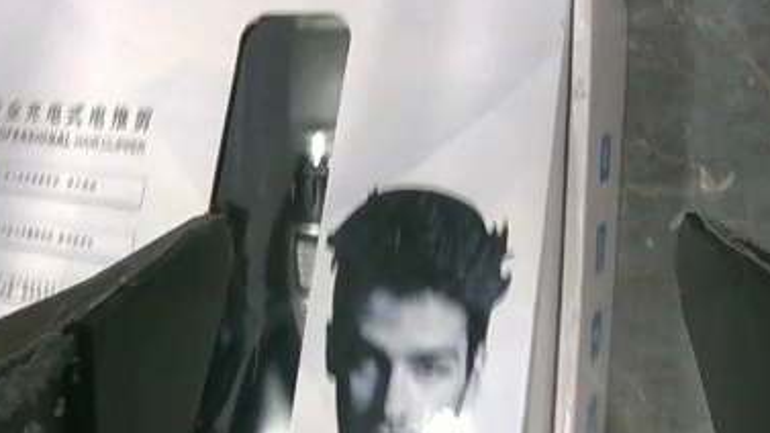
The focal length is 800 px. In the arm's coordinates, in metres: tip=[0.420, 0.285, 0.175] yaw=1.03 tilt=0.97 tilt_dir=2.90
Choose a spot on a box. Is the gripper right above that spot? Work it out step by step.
Box: at (409, 121)
Spot straight below the gripper: (579, 206)
Offset right in the picture ~ -0.052 m
Offset up in the picture ~ 0.026 m
Picture right, in the arm's axes = (cos(yaw), sin(yaw)) = (cos(1.03), sin(1.03)) = (0.515, 0.857)
Picture up, in the arm's axes = (-sin(yaw), cos(yaw)) = (-0.857, 0.515)
Move = offset right * picture right + offset up * picture up = -0.052 * (0.515, 0.857) + 0.026 * (-0.857, 0.515) = (-0.049, -0.031) m
Target = tip + move = (0.420, 0.285) + (-0.049, -0.031) = (0.371, 0.254) m
Length of the move = sqrt((-0.049)**2 + (-0.031)**2) = 0.058 m
Lined up (within 0.02 m)? 0.058 >= 0.02, so no
